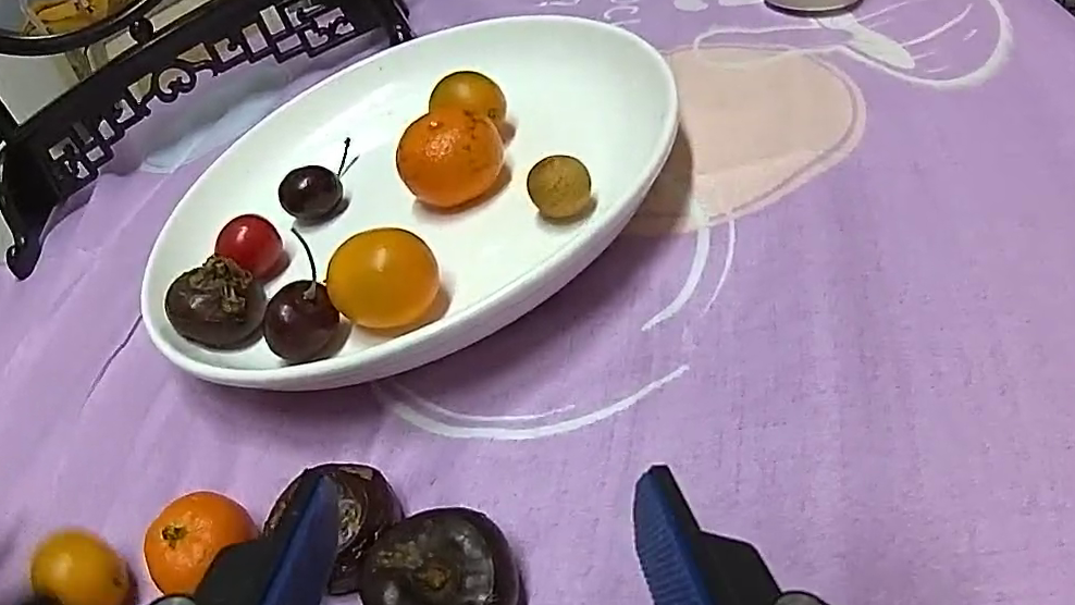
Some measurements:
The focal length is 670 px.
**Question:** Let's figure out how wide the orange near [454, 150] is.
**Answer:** That'd be about 45 millimeters.

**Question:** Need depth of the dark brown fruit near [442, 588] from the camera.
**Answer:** Roughly 153 millimeters.

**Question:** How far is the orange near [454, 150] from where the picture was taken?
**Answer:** Roughly 268 millimeters.

